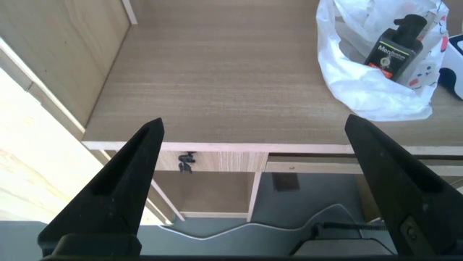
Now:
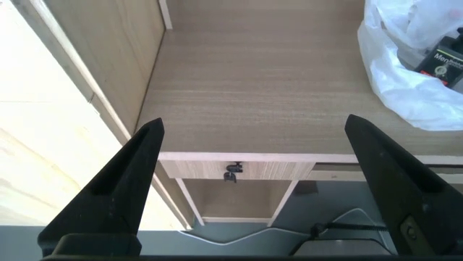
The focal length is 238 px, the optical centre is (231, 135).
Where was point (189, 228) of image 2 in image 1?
[168, 223]
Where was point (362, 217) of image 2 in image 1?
[341, 213]
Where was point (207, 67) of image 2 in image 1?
[166, 61]
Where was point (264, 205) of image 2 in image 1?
[241, 200]
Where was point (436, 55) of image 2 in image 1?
[379, 47]
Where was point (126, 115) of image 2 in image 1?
[76, 107]
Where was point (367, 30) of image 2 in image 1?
[317, 22]
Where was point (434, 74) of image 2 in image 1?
[380, 65]
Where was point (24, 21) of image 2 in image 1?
out of view
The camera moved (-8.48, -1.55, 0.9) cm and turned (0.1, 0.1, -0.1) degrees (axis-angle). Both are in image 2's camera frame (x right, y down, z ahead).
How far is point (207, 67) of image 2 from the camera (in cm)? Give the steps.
Match in image 1: (166, 61)
Lens distortion: small
Corrected for the turn = (166, 61) rotated by (-0.1, -0.1, 0.1) degrees = (166, 61)
Shift in x = 166 − 207 = -41 px
Pixels from centre = 166 − 231 = -65 px
Depth = (focal length × move right − pixels from centre × move ahead) ÷ shift = (238 × (-8.48) − (-65) × 0.9) ÷ (-41) = (-2018.24 − (-58.5)) ÷ (-41) = -1959.74 ÷ (-41) = 47.8 cm
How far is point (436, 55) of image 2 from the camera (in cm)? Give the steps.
Match in image 1: (379, 47)
Lens distortion: small
Corrected for the turn = (379, 47) rotated by (-0.1, -0.1, 0.1) degrees = (378, 48)
Shift in x = 378 − 436 = -58 px
Pixels from centre = 378 − 231 = 147 px
Depth = (focal length × move right − pixels from centre × move ahead) ÷ shift = (238 × (-8.48) − 147 × 0.9) ÷ (-58) = (-2018.24 − 132.3) ÷ (-58) = -2150.54 ÷ (-58) = 37.1 cm
